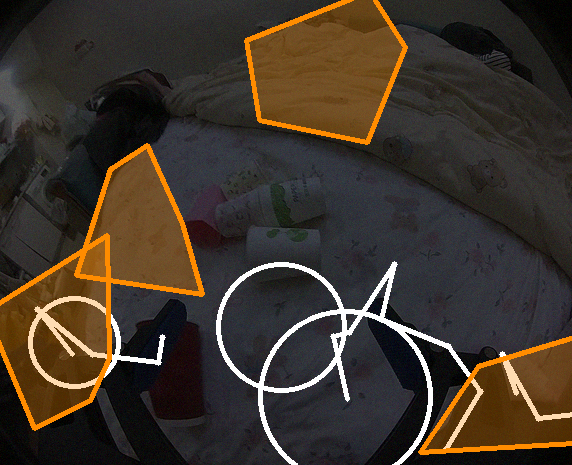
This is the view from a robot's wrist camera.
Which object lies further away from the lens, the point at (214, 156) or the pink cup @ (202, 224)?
the point at (214, 156)

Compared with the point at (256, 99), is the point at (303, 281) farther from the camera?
no

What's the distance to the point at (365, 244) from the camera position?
around 26.7 centimeters

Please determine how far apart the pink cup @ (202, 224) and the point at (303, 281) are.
around 16.2 centimeters

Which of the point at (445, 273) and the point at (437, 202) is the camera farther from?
the point at (437, 202)

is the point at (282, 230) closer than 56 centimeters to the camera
yes

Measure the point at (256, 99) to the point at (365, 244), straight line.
around 42.0 centimeters

